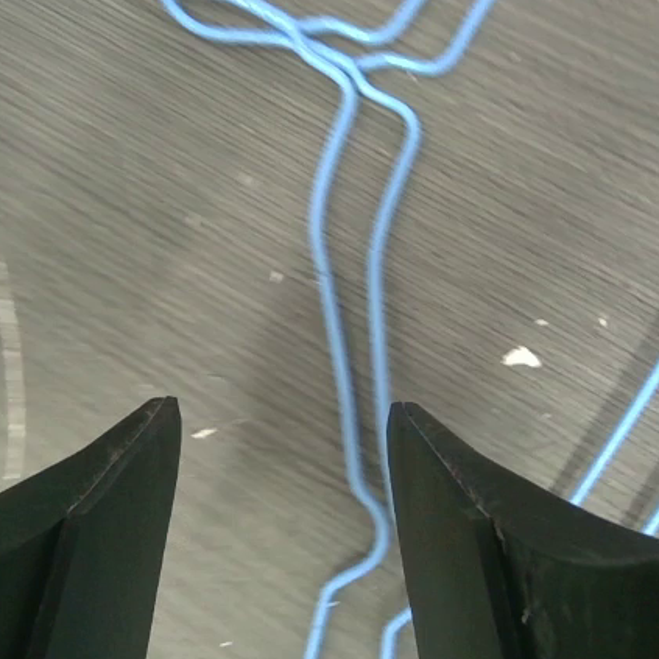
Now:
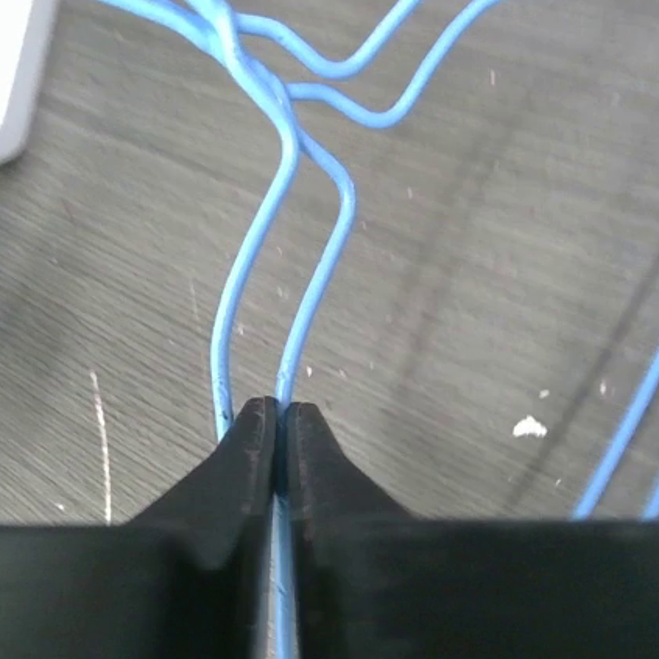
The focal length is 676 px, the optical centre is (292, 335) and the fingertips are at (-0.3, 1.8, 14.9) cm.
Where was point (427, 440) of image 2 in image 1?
[408, 363]
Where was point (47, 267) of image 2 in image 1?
out of view
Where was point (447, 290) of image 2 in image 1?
[457, 204]
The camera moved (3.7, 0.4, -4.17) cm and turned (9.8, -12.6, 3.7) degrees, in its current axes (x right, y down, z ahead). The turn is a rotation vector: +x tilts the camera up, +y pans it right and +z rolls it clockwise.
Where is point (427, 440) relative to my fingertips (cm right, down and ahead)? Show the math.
Match in image 1: (408, 363)
Lens distortion: small
Without the rotation = (408, 363) rotated by (-9.8, 12.6, -3.7) degrees = (580, 474)
Shift in x = 580 - 427 = 153 px
Pixels from centre = 580 - 292 = 288 px
Depth = (focal length * move right - pixels from centre * move ahead) / shift = (676 * 3.7 - 288 * (-4.17)) / 153 = (2501.2 - (-1200.96)) / 153 = 3702.16 / 153 = 24.2 cm
Right of the camera = (x - centre x) * depth / focal length = (427 - 292) * 24.2 / 676 = 4.8 cm
Down from the camera = (y - centre y) * depth / focal length = (440 - 335) * 24.2 / 676 = 3.8 cm
Offset = (right, down, depth) - fingertips = (4.8, 3.8, 24.2) - (-0.3, 1.8, 14.9) = (5.1, 2.0, 9.3) cm
Is that point where the fingertips would close? no
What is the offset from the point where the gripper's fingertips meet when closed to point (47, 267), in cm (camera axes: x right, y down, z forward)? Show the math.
Match in image 1: out of view, so can't triangulate
Estimated depth ~ 31.7 cm
Right of the camera = (x - centre x) * depth / focal length = (47 - 292) * 31.7 / 676 = -11.5 cm
Down from the camera = (y - centre y) * depth / focal length = (267 - 335) * 31.7 / 676 = -3.2 cm
Offset = (right, down, depth) - fingertips = (-11.5, -3.2, 31.7) - (-0.3, 1.8, 14.9) = (-11.2, -5.0, 16.8) cm
Is that point where the fingertips would close? no
